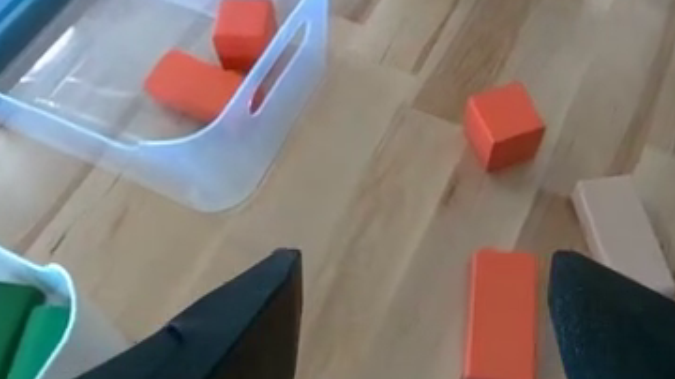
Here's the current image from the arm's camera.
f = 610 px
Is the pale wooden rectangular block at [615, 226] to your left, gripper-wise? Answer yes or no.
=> No
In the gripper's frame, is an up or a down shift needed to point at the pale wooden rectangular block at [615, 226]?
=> Move the gripper down.
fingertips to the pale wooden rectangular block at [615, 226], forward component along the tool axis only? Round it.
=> That'd be 0.17 m.
